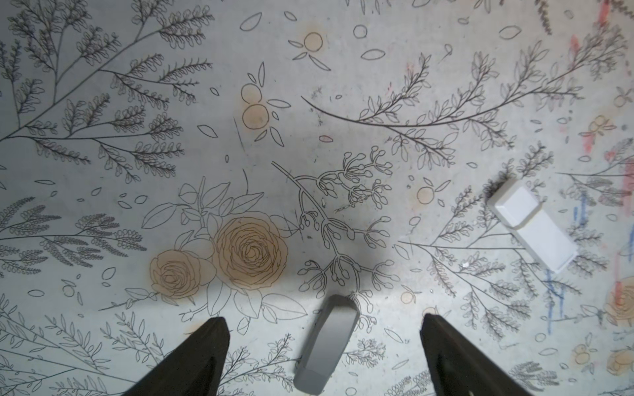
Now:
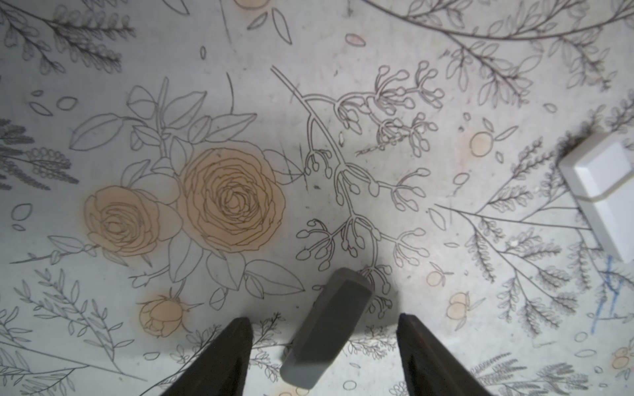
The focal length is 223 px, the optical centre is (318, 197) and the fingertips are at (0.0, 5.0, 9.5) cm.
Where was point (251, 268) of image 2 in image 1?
[266, 300]
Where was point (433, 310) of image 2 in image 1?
[410, 322]
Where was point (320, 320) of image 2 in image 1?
[320, 337]
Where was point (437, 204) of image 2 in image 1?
[399, 241]
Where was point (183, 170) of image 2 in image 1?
[215, 235]
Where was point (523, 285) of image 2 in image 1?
[480, 297]
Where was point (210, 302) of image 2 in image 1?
[238, 329]
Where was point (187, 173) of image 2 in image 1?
[218, 236]
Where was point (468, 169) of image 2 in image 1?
[419, 214]
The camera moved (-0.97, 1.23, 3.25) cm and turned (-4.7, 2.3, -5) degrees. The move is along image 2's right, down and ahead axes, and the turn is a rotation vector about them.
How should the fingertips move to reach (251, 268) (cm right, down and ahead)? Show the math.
In image 1: (266, 300)
Lens distortion: small
With the camera's turn undone = (266, 300) rotated by (4.7, -2.3, 5) degrees = (251, 274)
Disparity in y = 274 − 268 = 6 px, too small to triangulate
Depth by eye ≈ 8.6 cm
Right of the camera = (x − centre x) × depth ÷ focal length = (251 − 318) × 8.6 ÷ 223 = -2.6 cm
Down from the camera = (y − centre y) × depth ÷ focal length = (268 − 197) × 8.6 ÷ 223 = 2.7 cm
From the fingertips = (right, down, depth) − fingertips = (-2.6, 2.7, 8.6) − (0.0, 5.0, 9.5) = (-2.6, -2.3, -0.9) cm
Between the fingers? no
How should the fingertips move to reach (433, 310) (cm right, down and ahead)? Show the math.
In image 1: (410, 322)
Lens distortion: small
With the camera's turn undone = (410, 322) rotated by (4.7, -2.3, 5) degrees = (386, 304)
Disparity in x = 386 − 433 = -47 px
Pixels from centre = 386 − 318 = 68 px
Depth = (focal length × move right − pixels from centre × move ahead) ÷ disparity = (223 × (-0.97) − 68 × 3.25) ÷ (-47) = (-216.31 − 221) ÷ (-47) = -437.31 ÷ (-47) = 9.3 cm
Right of the camera ≈ 4.8 cm
Down from the camera ≈ 4.4 cm
From the fingertips = (right, down, depth) − fingertips = (4.8, 4.4, 9.3) − (0.0, 5.0, 9.5) = (4.8, -0.6, -0.2) cm
Between the fingers? maybe
